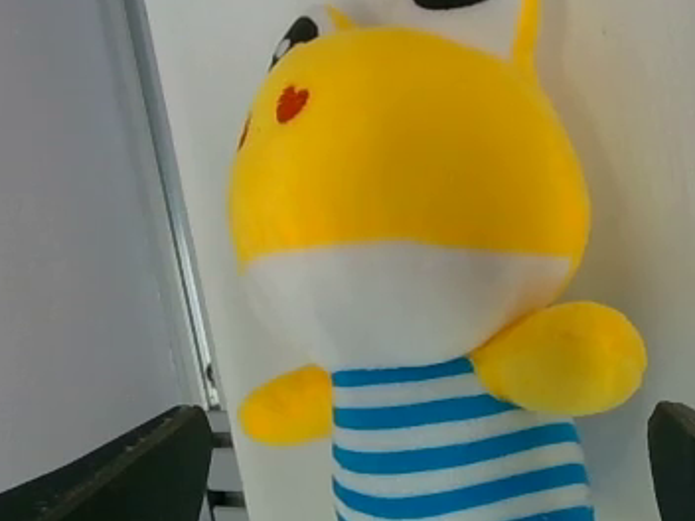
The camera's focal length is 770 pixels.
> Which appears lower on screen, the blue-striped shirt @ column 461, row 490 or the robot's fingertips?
The blue-striped shirt @ column 461, row 490.
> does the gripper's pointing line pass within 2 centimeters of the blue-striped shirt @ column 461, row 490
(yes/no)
No.
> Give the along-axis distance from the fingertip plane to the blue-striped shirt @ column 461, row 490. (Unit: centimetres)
1.3 centimeters.
